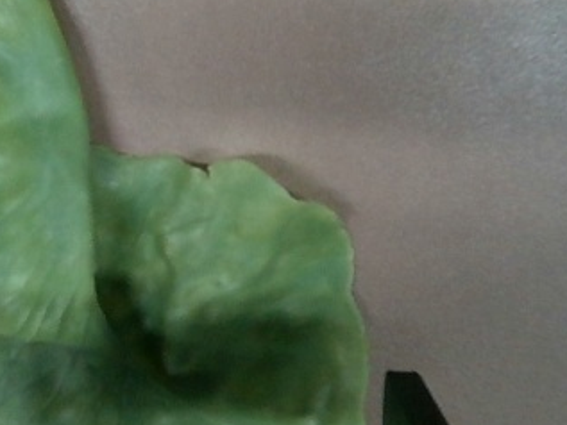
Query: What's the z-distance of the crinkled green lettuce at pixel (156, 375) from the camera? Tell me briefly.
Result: Maybe 17.0 cm.
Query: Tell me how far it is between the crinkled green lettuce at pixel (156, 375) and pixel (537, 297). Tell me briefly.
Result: Just about 9.4 cm.
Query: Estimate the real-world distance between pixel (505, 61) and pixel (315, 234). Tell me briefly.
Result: Looks like 5.8 cm.
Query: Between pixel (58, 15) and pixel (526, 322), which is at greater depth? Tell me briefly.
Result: Pixel (526, 322) sits farther back.
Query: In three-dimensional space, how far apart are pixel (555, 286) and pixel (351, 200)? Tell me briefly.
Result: Around 5.5 cm, point to point.
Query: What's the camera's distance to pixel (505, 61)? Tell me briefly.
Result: It's 15.9 cm away.
